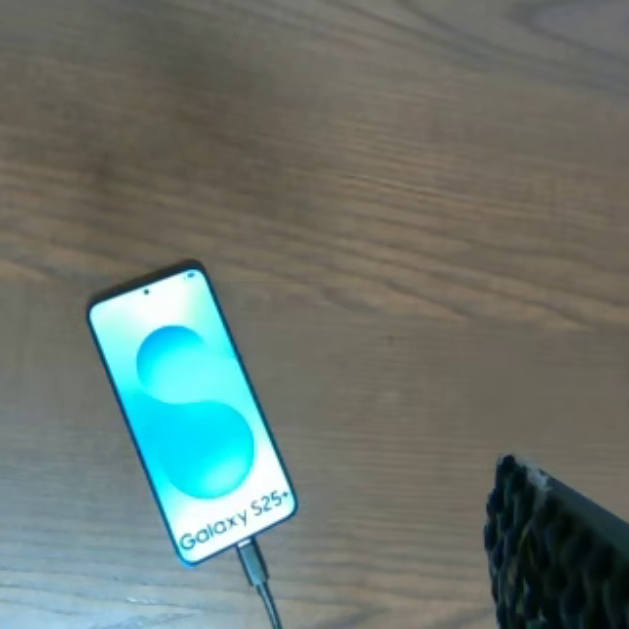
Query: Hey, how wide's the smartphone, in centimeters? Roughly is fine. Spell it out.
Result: seven centimetres
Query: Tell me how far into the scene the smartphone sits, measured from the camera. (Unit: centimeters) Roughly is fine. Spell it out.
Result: thirty-seven centimetres
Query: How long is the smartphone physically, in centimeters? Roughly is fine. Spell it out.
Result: sixteen centimetres
